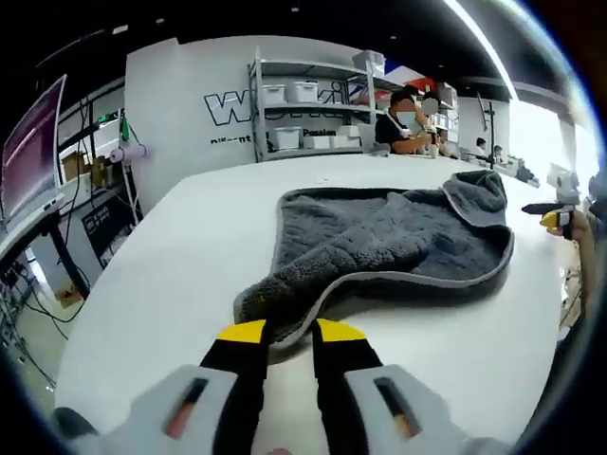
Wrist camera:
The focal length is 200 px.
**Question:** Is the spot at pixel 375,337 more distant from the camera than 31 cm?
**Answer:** no

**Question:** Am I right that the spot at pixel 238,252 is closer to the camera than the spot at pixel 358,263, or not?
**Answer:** no

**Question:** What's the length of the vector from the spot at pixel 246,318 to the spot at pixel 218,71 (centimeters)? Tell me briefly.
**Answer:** Best guess: 329.3 cm.

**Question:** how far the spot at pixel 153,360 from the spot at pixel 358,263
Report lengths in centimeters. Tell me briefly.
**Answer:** ~18.8 cm

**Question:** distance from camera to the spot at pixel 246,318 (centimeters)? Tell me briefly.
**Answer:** Approximately 11.6 cm.

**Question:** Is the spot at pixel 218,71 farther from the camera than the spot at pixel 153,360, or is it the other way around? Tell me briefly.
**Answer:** The spot at pixel 218,71 is the more distant one.

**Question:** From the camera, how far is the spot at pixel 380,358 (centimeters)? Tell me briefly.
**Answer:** That's 10.8 cm.

